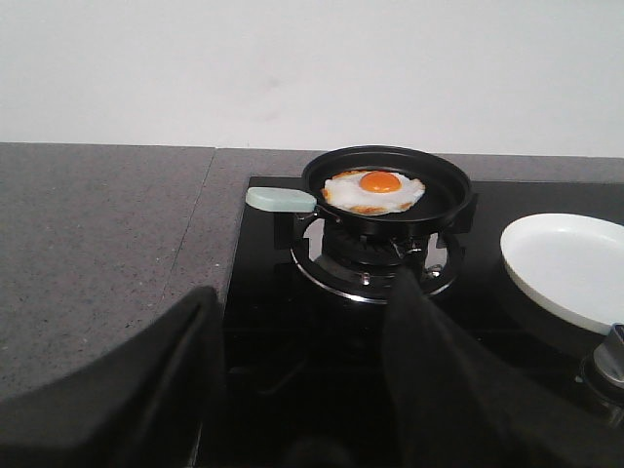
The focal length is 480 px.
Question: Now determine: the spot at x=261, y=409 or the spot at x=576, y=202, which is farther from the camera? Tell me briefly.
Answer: The spot at x=576, y=202 is more distant.

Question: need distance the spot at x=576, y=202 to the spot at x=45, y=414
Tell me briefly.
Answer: Looks like 67.9 centimeters.

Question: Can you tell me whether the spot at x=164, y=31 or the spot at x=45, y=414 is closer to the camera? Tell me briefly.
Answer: Should be the spot at x=45, y=414.

